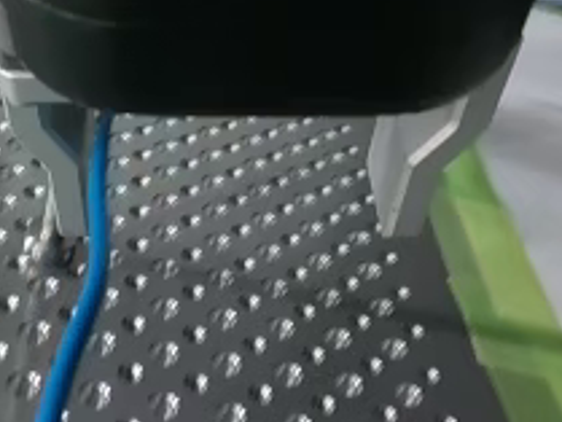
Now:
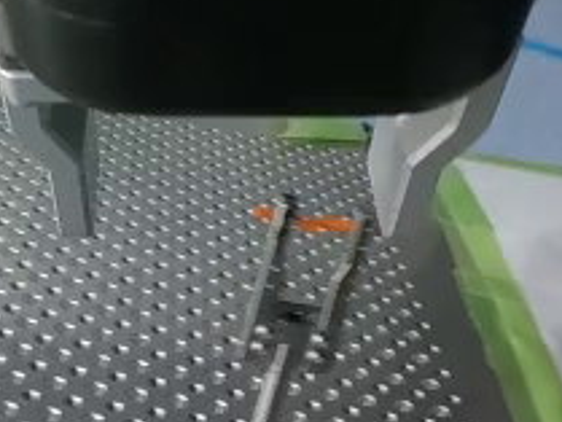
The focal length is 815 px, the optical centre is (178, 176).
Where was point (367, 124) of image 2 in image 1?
out of view
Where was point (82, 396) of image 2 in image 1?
out of view
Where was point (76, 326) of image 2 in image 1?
out of view
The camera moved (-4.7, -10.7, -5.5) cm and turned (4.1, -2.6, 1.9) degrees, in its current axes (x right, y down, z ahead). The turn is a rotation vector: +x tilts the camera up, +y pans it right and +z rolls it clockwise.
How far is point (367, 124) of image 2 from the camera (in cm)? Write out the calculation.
In image 1: out of view, so can't triangulate
Depth ≈ 72.5 cm
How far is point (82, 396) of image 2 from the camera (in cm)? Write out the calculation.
In image 1: out of view, so can't triangulate
Depth ≈ 39.2 cm
